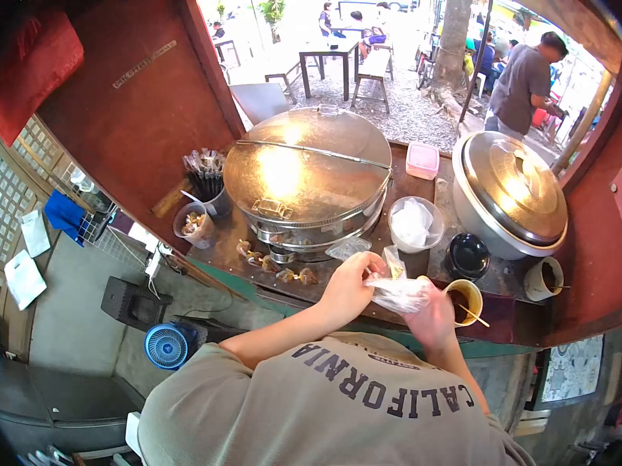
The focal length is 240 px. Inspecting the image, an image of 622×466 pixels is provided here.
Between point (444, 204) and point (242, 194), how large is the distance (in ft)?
1.861

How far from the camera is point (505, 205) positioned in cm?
41.6

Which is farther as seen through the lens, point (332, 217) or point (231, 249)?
point (231, 249)

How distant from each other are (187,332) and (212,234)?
65.8 cm

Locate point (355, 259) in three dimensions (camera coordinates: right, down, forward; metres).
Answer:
(0.067, 0.040, 0.358)

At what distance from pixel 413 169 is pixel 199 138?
0.682m

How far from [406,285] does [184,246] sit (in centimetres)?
61.9

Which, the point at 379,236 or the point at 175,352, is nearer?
the point at 379,236

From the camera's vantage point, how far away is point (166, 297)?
165.7 centimetres

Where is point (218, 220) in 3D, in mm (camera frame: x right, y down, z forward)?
(-306, -43, 752)

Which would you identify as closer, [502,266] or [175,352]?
[502,266]

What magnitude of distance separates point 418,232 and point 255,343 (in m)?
0.477

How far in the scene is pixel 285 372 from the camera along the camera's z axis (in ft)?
0.689

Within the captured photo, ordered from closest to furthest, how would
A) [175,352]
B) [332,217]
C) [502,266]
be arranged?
[332,217] < [502,266] < [175,352]

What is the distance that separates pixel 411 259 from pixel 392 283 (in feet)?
0.897

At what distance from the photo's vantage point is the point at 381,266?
379 mm

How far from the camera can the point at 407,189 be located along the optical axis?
0.705 m

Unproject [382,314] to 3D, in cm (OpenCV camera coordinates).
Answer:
(17.3, 19.8, 53.7)

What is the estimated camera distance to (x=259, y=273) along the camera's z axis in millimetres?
632

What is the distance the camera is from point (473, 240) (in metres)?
0.510

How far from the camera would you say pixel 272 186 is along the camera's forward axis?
4.019 ft

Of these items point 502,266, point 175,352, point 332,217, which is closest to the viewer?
point 332,217

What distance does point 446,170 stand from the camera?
0.709 meters
